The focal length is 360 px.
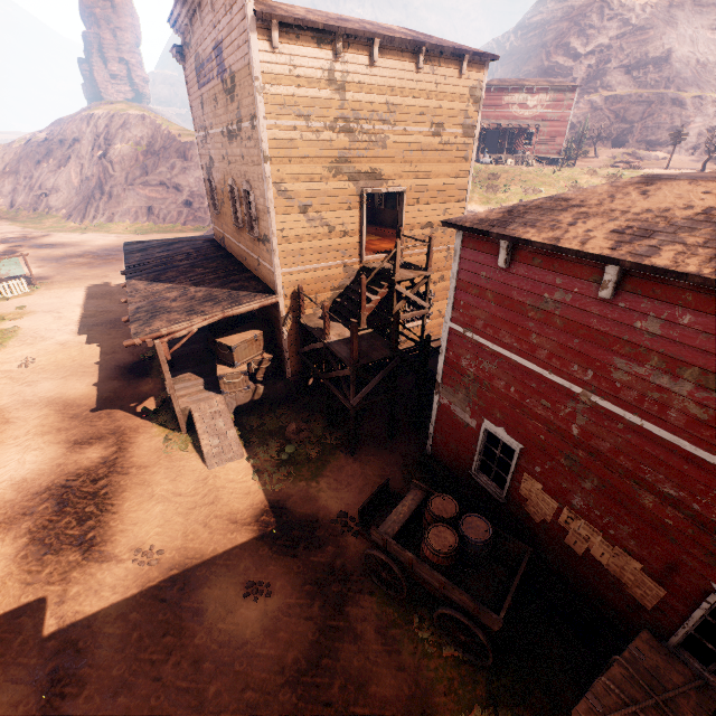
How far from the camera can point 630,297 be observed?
4805mm

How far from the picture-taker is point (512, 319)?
6.49 metres

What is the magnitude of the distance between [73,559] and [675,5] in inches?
3578

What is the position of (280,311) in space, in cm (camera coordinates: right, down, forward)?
(-262, -157, 1207)

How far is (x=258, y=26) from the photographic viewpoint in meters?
8.59

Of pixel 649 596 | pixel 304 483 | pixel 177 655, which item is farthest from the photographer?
pixel 304 483

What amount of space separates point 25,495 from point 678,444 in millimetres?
14668

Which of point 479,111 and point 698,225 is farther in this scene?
point 479,111

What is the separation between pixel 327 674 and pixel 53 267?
1405 inches

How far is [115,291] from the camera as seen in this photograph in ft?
80.0

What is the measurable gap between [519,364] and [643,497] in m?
2.65

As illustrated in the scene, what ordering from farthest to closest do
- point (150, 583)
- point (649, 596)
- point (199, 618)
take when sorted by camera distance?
point (150, 583) > point (199, 618) > point (649, 596)

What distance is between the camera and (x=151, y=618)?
7.34m

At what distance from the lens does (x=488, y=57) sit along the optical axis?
38.4ft

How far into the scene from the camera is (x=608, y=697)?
495 centimetres

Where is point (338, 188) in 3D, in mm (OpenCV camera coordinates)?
(-617, -5341, 11281)

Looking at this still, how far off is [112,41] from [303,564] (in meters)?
91.8

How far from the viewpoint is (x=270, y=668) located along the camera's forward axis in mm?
6645

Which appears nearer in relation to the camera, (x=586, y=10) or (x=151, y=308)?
(x=151, y=308)

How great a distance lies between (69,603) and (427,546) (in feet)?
25.0

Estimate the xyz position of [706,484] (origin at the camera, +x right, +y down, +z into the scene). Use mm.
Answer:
(4453, 1622, 4574)

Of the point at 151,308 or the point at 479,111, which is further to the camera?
the point at 479,111

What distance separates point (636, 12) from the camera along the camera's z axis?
179 ft
